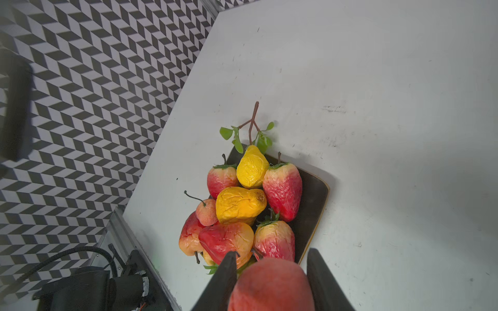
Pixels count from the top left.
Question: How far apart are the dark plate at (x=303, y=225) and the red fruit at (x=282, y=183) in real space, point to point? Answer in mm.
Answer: 66 millimetres

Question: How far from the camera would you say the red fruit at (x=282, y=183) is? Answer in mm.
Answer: 247 millimetres

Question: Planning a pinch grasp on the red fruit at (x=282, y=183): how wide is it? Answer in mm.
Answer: 53 millimetres

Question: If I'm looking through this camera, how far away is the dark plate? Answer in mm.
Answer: 253 millimetres

